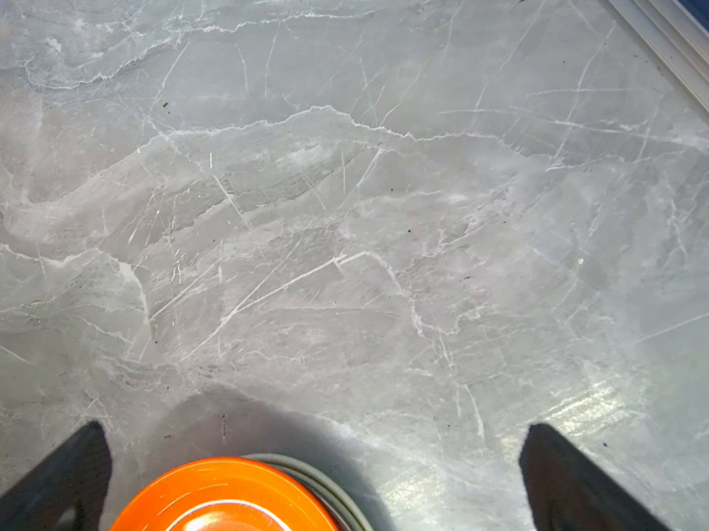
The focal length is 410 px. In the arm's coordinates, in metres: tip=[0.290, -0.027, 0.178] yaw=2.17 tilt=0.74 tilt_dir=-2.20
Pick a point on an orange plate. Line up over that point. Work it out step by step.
Orange plate: at (223, 524)
Spot straight below the gripper: (397, 361)
Error right in the picture ≈ -0.101 m
Error up in the picture ≈ -0.085 m
Picture right, in the arm's axes = (cos(yaw), sin(yaw)) = (cos(2.17), sin(2.17)) = (-0.564, 0.826)
Picture up, in the arm's axes = (-sin(yaw), cos(yaw)) = (-0.826, -0.564)
Move = error right × picture right + error up × picture up = -0.101 × (-0.564, 0.826) + (-0.085) × (-0.826, -0.564) = (0.127, -0.035) m
Goal = tip + move = (0.290, -0.027) + (0.127, -0.035) = (0.417, -0.062) m
Distance to move = √(0.127² + (-0.035)²) = 0.132 m
Lined up before the move (within 0.02 m)? 0.132 ≥ 0.02, so no
